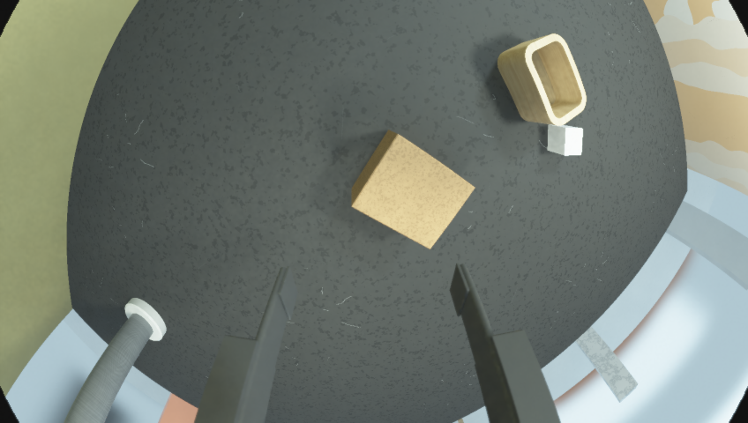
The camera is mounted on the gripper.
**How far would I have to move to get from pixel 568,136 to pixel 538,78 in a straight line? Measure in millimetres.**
85

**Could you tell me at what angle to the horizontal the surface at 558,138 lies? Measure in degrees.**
90

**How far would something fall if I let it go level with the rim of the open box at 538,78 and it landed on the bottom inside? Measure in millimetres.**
43

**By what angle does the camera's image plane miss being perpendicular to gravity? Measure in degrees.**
22

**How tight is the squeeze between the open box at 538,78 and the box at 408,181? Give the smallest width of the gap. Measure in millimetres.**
105

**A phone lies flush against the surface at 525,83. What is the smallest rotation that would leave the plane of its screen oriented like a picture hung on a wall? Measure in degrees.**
0

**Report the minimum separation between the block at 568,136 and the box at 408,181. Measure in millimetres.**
131

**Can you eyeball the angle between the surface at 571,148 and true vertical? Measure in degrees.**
90

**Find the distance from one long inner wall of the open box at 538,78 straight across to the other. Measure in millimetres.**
51

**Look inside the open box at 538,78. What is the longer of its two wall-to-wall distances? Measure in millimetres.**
70

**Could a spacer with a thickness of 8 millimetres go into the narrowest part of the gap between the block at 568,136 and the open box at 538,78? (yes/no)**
Yes

